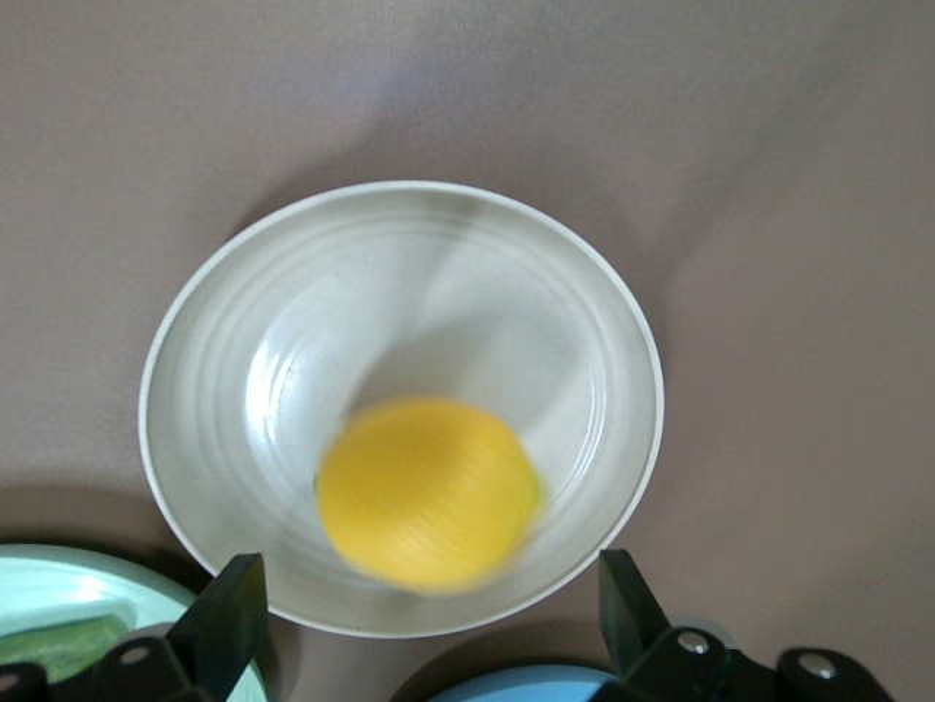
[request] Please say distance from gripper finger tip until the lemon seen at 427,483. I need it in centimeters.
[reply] 3.7 cm
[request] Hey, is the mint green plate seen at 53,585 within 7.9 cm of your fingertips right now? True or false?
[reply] false
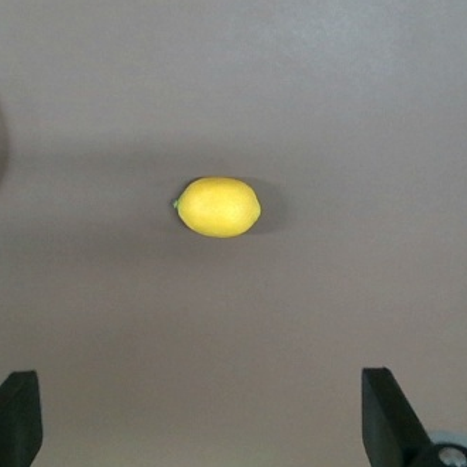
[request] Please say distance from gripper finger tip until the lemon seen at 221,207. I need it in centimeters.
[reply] 39.4 cm
